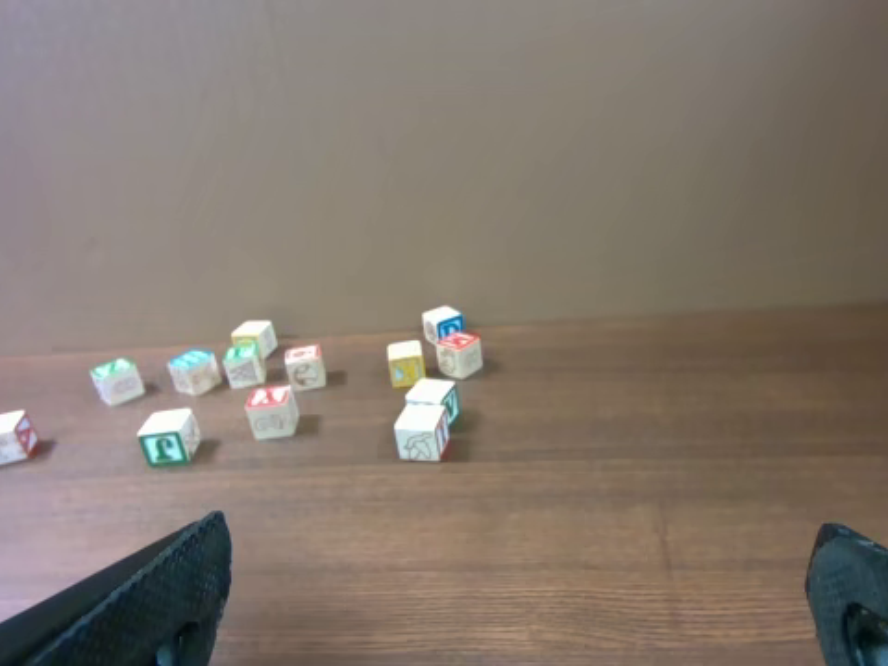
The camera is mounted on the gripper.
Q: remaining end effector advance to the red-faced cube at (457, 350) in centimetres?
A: 40.2 cm along the approach axis.
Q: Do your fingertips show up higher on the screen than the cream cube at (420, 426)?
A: No.
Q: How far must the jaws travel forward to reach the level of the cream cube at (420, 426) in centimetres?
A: Roughly 28.3 cm.
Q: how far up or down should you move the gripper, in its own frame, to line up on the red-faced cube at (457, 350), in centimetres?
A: You'd move 16.4 cm down.
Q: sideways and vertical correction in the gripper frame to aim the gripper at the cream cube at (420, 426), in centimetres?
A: Shift 7.1 cm to the left and 16.4 cm down.
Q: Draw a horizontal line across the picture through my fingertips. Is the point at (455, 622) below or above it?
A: The point at (455, 622) appears below the fingertips in the picture.
